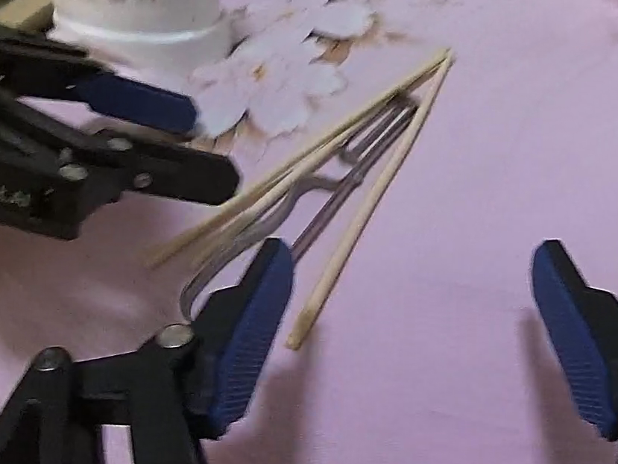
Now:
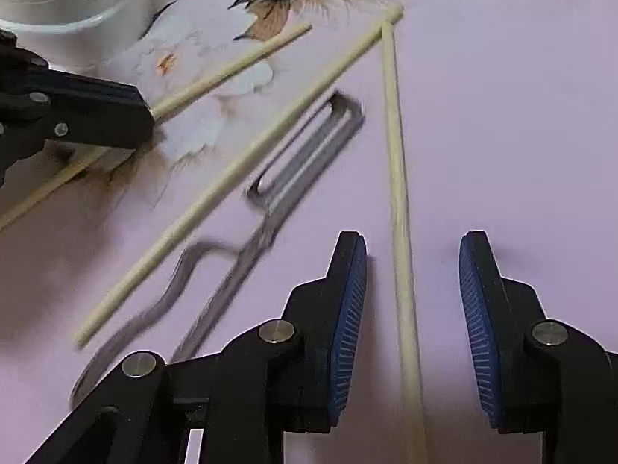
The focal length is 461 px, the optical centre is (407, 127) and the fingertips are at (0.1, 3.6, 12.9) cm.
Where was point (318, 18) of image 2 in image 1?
[374, 52]
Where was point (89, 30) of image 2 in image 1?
[185, 43]
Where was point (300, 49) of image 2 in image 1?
[364, 70]
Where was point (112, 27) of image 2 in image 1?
[205, 44]
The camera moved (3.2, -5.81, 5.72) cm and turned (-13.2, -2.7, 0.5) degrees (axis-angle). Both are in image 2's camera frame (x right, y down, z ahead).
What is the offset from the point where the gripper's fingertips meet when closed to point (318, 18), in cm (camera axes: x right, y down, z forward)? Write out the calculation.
Match in image 1: (374, 52)
Lens distortion: small
Corrected for the turn = (374, 52) rotated by (13.2, 2.7, -0.5) degrees = (393, -63)
Parallax in y = -63 - 18 = -81 px
Pixels from centre = -63 - 127 = -190 px
Depth = (focal length * move down - pixels from centre * move ahead) / parallax = (461 * (-5.81) - (-190) * 5.72) / (-81) = (-2678.41 - (-1086.8)) / (-81) = -1591.61 / (-81) = 19.6 cm
Right of the camera: about -3.9 cm
Down from the camera: about -4.8 cm
Offset = (right, down, depth) - fingertips = (-3.9, -4.8, 19.6) - (0.1, 3.6, 12.9) = (-4.0, -8.4, 6.7) cm
Between the fingers? no
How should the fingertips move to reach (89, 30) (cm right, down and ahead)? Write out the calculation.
Match in image 1: (185, 43)
Lens distortion: too large to triangulate
Depth: about 17.7 cm
Right of the camera: about -15.2 cm
Down from the camera: about -4.6 cm
Offset = (right, down, depth) - fingertips = (-15.2, -4.6, 17.7) - (0.1, 3.6, 12.9) = (-15.3, -8.2, 4.8) cm
Between the fingers? no
